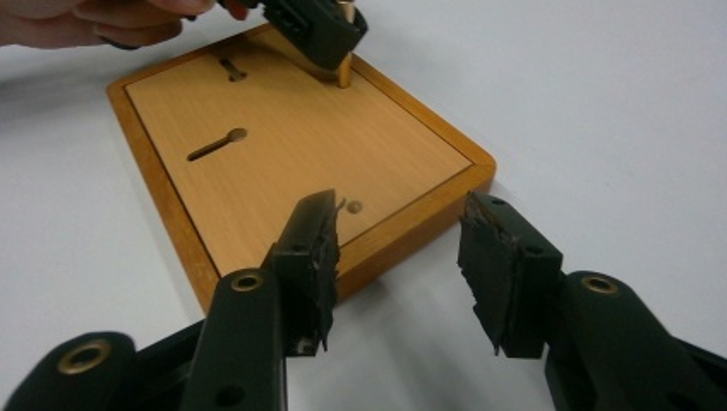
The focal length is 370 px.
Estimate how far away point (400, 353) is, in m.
0.127
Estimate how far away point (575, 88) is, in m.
0.206
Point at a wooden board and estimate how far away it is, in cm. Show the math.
Position in the image: (354, 141)
Endpoints: (163, 218), (423, 106)
Size in the image = sqrt((423 - 163)^2 + (218 - 106)^2) = 283 px
Physical size: about 12.1 cm
Distance from the camera = focal length * physical size / size in the image = 370 * 12.1 / 283 = 15.8 cm
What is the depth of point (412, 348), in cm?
12.7
